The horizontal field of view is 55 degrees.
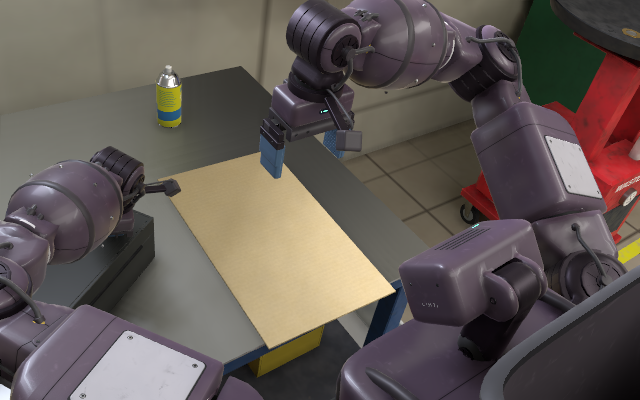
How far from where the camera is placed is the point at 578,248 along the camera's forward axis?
0.816m

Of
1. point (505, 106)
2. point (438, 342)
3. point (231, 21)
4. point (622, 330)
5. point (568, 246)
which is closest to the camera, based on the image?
point (622, 330)

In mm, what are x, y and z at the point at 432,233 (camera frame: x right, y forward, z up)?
(499, 2701, -148)

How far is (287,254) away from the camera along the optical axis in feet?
4.173

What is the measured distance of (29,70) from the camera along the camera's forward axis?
1777 millimetres

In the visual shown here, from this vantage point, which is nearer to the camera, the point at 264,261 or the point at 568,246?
the point at 568,246

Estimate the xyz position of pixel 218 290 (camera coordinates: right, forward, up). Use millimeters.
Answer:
(-196, 1179, -175)

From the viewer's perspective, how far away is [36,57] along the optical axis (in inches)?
69.49

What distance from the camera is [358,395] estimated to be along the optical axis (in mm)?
620

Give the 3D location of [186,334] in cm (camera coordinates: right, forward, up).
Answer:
(-24.0, 109.4, -24.2)

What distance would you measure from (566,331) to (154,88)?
138.2cm

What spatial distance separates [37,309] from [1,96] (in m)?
1.387

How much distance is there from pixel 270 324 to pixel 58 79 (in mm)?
1165

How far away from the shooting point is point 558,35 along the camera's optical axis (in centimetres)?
290.6

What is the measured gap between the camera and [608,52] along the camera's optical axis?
79.15 inches

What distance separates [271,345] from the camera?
1.100 meters

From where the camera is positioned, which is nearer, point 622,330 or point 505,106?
point 622,330

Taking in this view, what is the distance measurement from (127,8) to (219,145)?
0.637m

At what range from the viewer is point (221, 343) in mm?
1092

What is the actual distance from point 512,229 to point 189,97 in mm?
1194

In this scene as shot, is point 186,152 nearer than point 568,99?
Yes

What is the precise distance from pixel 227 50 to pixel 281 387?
119.2 cm

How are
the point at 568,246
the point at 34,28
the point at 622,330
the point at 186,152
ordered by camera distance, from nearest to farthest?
the point at 622,330 → the point at 568,246 → the point at 186,152 → the point at 34,28
